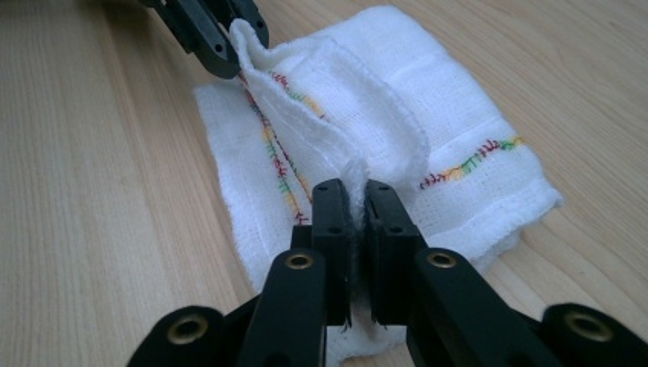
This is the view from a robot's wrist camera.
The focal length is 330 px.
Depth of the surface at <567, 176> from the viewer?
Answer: about 16.9cm
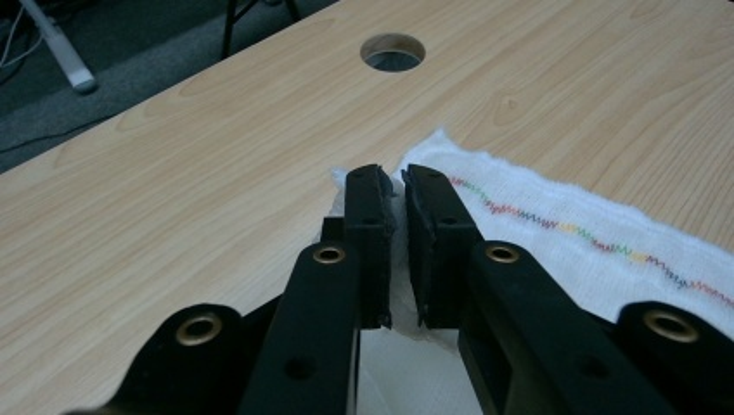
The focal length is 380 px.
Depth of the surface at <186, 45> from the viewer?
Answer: about 138.2cm
